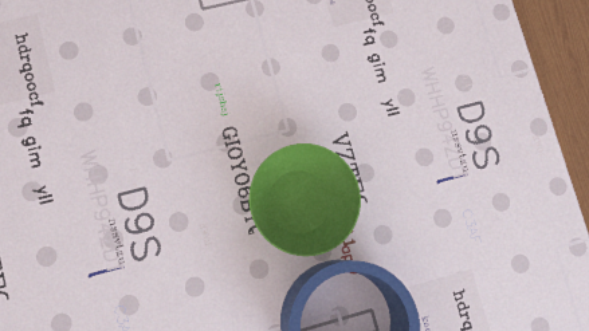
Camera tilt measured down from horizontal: 79 degrees
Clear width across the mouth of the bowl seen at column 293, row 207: 3.1 inches
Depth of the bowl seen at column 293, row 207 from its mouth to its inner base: 1.2 inches
